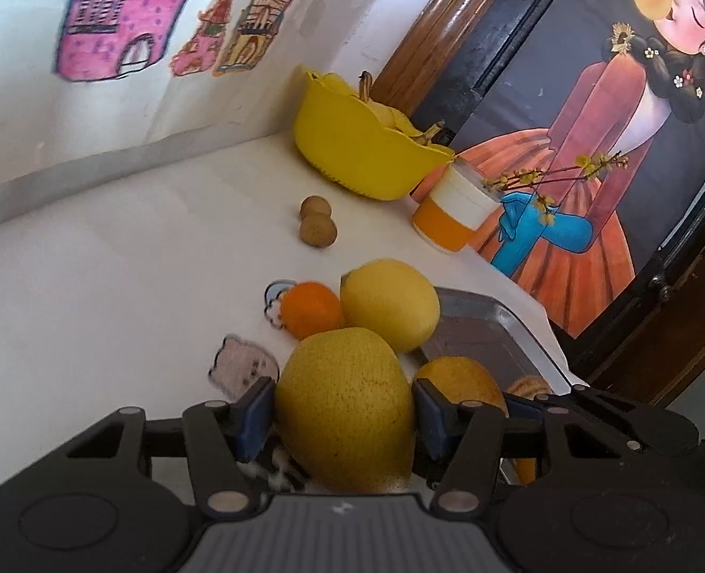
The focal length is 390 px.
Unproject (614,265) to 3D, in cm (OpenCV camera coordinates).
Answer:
(65.1, -5.3, 81.6)

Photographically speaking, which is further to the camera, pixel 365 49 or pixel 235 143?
pixel 365 49

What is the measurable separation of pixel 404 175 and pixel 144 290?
32.7 centimetres

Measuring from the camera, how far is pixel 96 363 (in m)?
0.122

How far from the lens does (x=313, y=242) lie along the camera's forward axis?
0.294m

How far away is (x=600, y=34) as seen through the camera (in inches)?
22.64

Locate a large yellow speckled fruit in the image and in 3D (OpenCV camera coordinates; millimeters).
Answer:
(346, 408), at (-2, 39, 122)

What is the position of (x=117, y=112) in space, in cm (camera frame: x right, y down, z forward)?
(-11.9, -8.9, 15.8)

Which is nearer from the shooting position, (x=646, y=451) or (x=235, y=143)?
(x=646, y=451)

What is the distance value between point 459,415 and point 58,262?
0.169 meters

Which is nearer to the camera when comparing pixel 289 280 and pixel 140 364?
pixel 140 364

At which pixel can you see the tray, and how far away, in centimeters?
[483, 334], 35.4 centimeters

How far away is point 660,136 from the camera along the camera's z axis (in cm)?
64.7

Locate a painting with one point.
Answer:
(605,138)

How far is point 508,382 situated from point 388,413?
0.740ft

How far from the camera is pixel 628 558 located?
36mm

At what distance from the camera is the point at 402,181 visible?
43.4cm

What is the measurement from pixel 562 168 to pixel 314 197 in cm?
66.4

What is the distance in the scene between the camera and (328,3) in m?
0.336

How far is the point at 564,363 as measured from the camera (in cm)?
45.0
